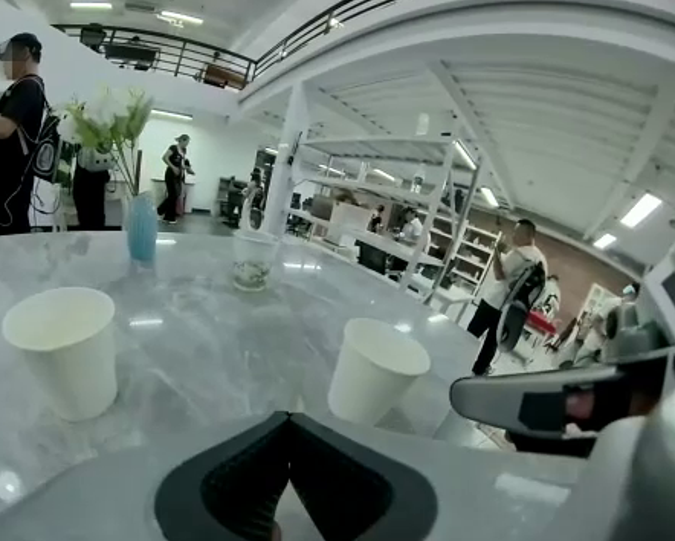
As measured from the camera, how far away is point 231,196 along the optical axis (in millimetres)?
4626

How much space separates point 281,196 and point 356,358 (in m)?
3.01

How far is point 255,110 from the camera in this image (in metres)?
3.84

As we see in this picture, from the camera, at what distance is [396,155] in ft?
7.48

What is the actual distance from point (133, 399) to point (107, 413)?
0.02 m

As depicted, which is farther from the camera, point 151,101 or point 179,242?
point 179,242

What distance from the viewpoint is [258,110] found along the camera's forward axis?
12.570 ft

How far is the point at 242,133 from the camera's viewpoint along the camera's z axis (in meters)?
4.63

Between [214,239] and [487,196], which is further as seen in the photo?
[487,196]

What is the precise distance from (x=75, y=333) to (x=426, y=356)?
23.8 centimetres

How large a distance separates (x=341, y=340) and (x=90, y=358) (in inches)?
10.60

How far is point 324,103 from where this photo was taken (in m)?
3.23

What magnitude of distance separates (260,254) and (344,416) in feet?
0.81

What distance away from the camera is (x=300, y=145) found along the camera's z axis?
8.926 ft

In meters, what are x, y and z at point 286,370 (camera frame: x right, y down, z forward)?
(-0.048, 0.099, 0.210)

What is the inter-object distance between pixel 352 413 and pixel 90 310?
203mm

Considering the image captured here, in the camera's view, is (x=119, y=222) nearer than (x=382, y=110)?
Yes

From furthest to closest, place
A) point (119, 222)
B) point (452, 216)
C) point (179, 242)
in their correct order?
1. point (119, 222)
2. point (452, 216)
3. point (179, 242)

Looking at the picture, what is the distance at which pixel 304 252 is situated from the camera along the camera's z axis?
72.8cm

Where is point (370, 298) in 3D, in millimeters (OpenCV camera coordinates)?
(71, 59, 498)

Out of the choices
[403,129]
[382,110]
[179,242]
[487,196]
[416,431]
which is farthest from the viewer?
[487,196]

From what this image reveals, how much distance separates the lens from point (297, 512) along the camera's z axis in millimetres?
92

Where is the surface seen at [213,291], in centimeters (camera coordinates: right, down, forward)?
(-18.4, 2.8, 31.0)
